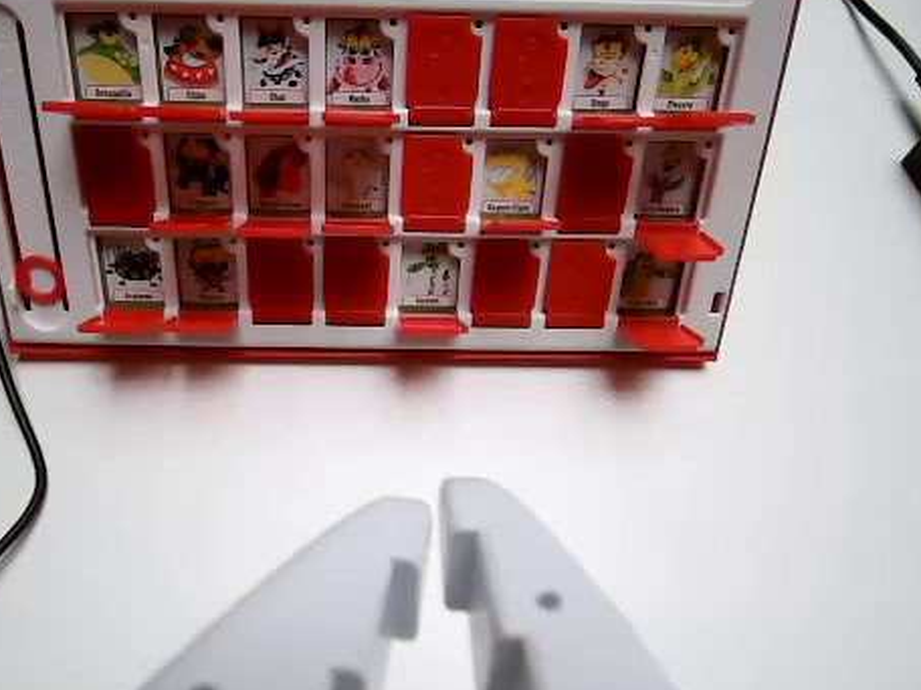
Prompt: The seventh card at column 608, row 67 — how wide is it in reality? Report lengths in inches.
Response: 0.9

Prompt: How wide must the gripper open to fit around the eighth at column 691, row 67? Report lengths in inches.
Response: 0.9

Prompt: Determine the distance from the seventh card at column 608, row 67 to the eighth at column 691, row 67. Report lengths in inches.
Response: 1.2

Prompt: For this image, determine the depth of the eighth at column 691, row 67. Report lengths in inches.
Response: 10.4

